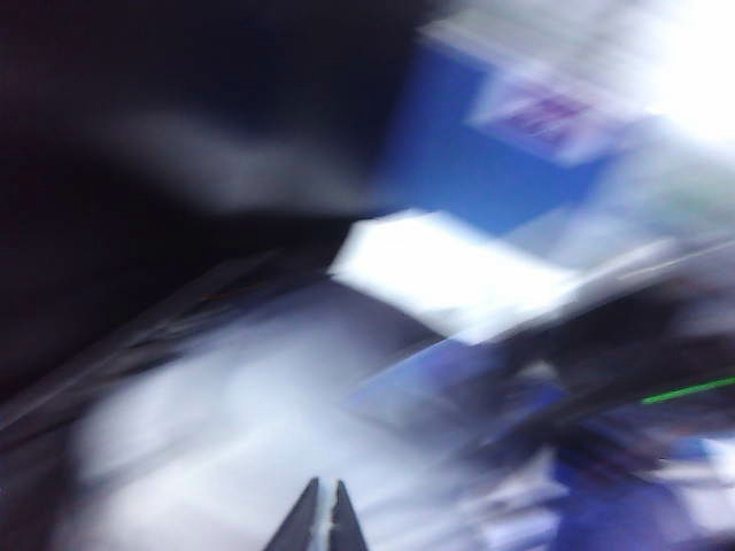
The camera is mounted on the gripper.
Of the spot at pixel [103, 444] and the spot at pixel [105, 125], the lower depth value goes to the spot at pixel [105, 125].
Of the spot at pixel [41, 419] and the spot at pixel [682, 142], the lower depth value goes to the spot at pixel [41, 419].
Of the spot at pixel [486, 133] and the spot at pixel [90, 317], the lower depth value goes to the spot at pixel [90, 317].
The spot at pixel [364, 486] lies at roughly 44.2 cm from the camera.
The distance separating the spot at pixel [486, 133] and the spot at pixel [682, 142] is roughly 25.8 cm.
